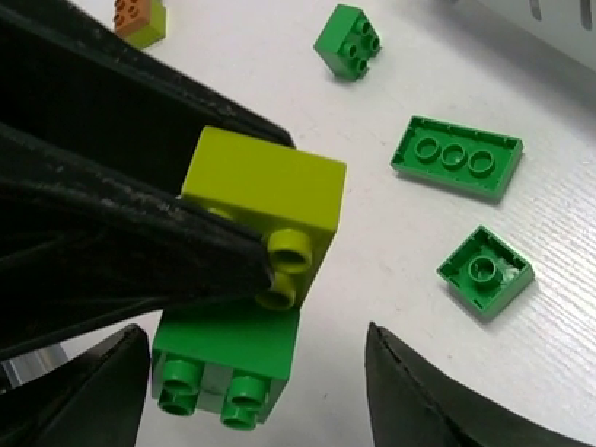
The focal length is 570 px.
The yellow-green lego seen at (281, 191) lies, in relation to the square green brick seen at (485, 271), on the left side of it in the image.
Vertical direction in the photo, the square green brick seen at (485, 271) to the yellow-green lego seen at (281, 191): up.
the depth move for the square green brick seen at (485, 271) to reach the yellow-green lego seen at (281, 191), relative to the camera, is closer
